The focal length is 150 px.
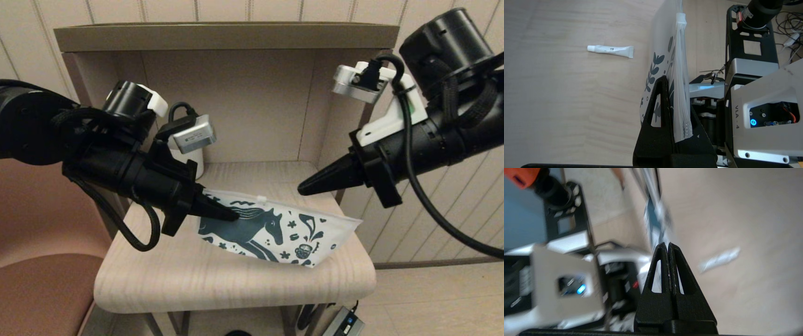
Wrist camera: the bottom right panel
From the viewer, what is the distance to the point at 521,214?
2.939ft

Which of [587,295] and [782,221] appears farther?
[587,295]

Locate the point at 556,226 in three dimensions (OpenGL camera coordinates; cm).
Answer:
(-35.5, 9.6, -53.4)

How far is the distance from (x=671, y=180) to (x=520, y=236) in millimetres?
1248

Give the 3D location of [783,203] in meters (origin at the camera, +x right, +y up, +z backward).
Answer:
(0.245, 0.094, -0.283)

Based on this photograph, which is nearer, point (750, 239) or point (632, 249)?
point (750, 239)

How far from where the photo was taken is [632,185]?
0.352 m

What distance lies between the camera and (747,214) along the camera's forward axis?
0.289 meters

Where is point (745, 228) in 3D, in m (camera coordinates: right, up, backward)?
(0.171, 0.045, -0.281)

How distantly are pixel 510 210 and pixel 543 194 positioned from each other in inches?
24.14

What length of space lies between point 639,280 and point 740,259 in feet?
2.030

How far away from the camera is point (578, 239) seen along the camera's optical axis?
506 mm

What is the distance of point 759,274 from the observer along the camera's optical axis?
254 mm

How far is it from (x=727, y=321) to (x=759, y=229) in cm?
17.7

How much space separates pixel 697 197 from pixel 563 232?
0.466 meters

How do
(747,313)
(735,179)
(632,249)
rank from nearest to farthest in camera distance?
(747,313) → (735,179) → (632,249)

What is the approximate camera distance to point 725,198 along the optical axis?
1.003 feet

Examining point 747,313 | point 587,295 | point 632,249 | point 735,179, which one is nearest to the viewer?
point 747,313

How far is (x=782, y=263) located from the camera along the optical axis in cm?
25.3

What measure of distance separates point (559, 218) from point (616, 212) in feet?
2.486

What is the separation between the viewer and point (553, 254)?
0.307m

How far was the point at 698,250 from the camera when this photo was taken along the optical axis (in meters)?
0.283
